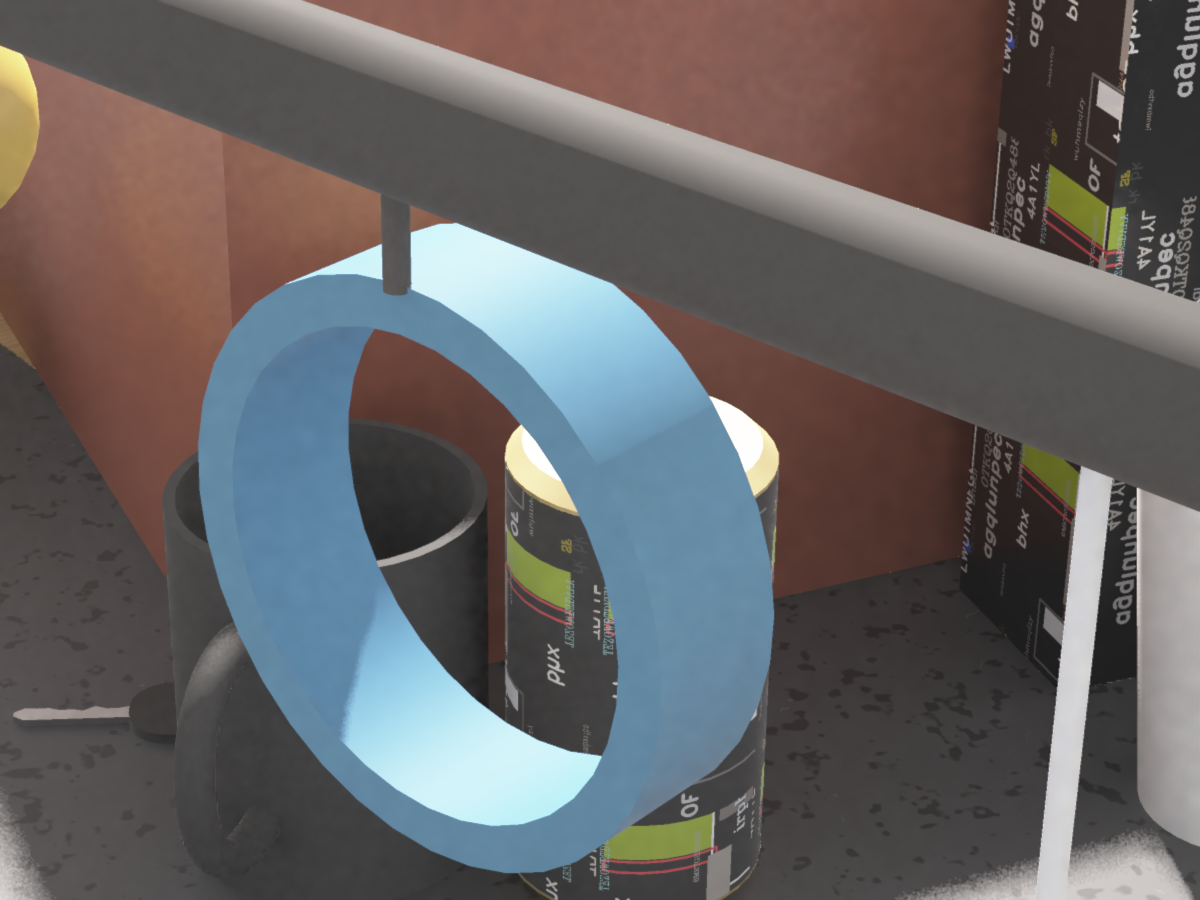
Please report the distance between the lens and the point at (887, 236). Measure in cm. Tell me briefly. I'd estimate 30.9 centimetres.
Please report the distance between the lens and the point at (440, 709). Measure in cm. Tell me briefly. I'd estimate 43.2 centimetres.
Please report the distance between the lens and the point at (779, 481). Measure in cm. Tell me briefly. I'd estimate 82.8 centimetres.
